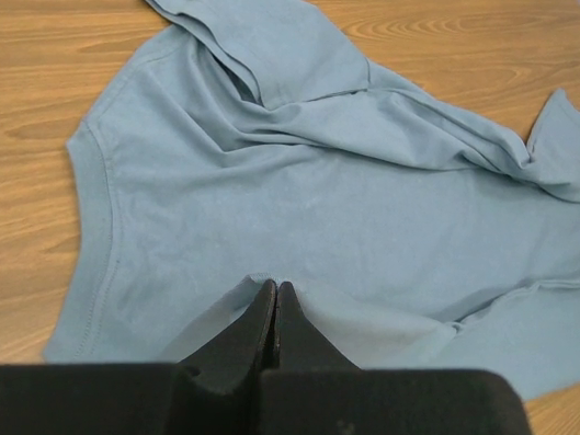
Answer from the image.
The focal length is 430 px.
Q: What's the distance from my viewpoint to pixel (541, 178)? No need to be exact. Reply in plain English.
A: Close to 42cm.
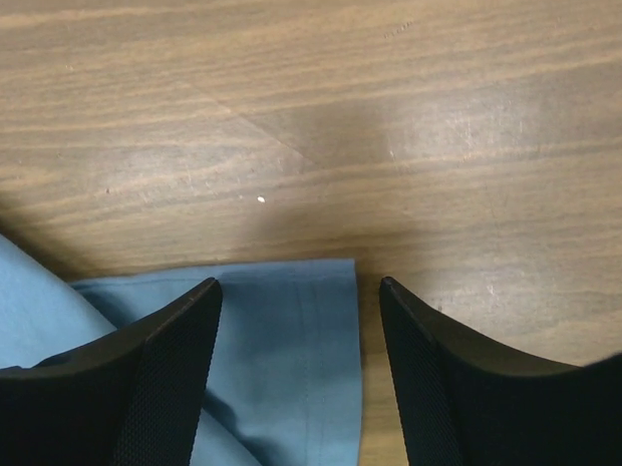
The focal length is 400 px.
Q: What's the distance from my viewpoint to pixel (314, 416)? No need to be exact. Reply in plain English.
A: Close to 16cm.
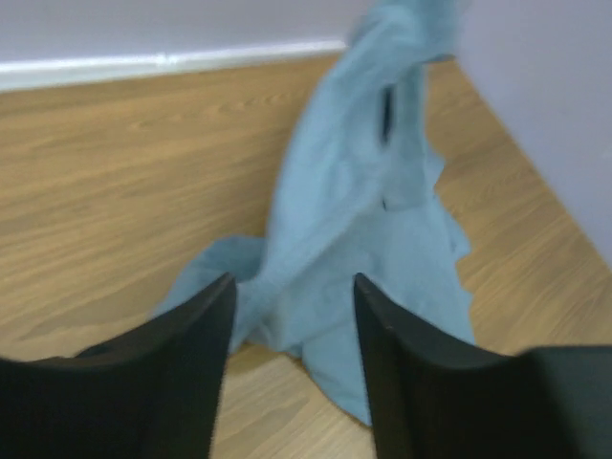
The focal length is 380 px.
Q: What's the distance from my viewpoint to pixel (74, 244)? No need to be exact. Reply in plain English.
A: Close to 32cm.
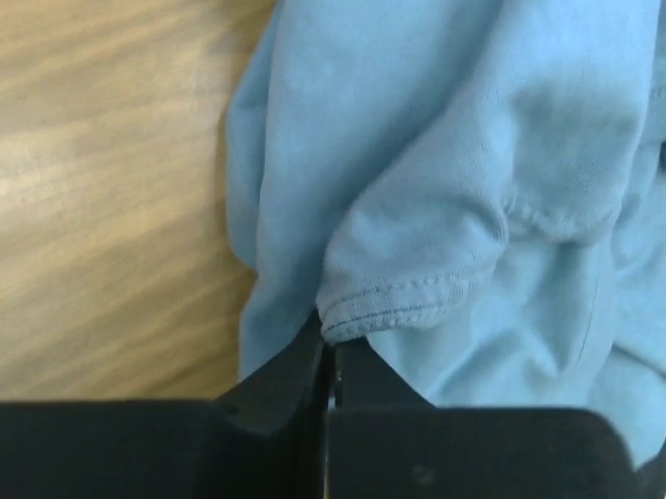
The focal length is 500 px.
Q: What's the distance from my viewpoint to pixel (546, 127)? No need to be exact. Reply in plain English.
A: Close to 13cm.
